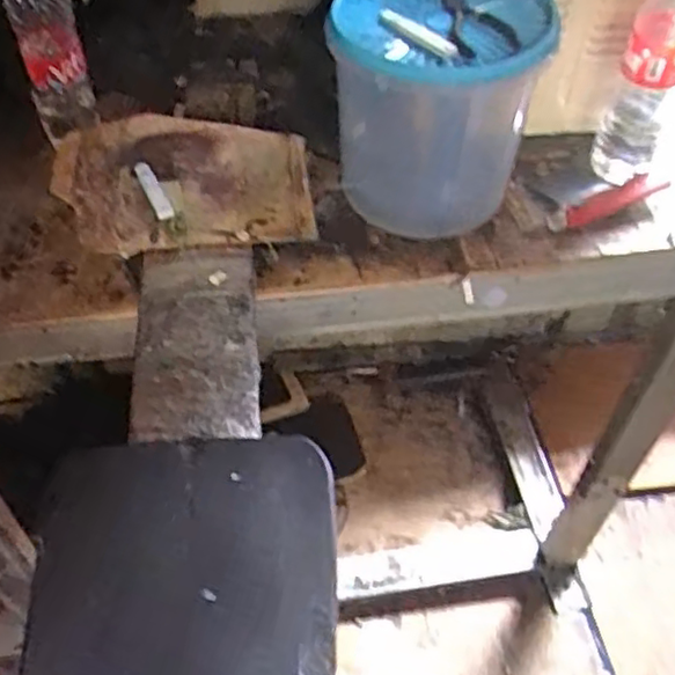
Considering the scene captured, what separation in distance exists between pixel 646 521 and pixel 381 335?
2.063 ft

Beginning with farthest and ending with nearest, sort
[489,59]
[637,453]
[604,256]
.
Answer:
[637,453] → [604,256] → [489,59]

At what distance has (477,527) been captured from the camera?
1.43 meters

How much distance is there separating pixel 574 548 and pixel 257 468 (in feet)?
3.09

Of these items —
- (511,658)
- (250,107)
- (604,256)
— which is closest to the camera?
(604,256)

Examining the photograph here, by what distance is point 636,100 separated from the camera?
29.66 inches

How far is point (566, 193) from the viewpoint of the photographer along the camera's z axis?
782mm

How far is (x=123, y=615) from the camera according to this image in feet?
1.52

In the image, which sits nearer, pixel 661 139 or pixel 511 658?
pixel 661 139

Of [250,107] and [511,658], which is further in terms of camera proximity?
[511,658]

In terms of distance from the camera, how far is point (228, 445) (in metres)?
0.54

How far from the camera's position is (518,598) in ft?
4.44

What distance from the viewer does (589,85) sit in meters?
0.81

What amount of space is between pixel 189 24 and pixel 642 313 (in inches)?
46.36

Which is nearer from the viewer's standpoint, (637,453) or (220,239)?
(220,239)

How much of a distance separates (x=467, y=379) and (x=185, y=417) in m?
1.12

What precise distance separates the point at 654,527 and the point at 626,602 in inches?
6.54

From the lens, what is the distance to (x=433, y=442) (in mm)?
1550

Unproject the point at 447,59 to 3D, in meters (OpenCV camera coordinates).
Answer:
(0.088, -0.223, 0.600)

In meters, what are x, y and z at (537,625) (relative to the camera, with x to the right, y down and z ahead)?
(0.350, 0.504, 1.335)

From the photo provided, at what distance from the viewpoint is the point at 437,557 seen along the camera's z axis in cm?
138.3

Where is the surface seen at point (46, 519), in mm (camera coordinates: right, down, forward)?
(-192, 120, 494)

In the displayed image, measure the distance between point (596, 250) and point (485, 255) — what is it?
11.3 cm
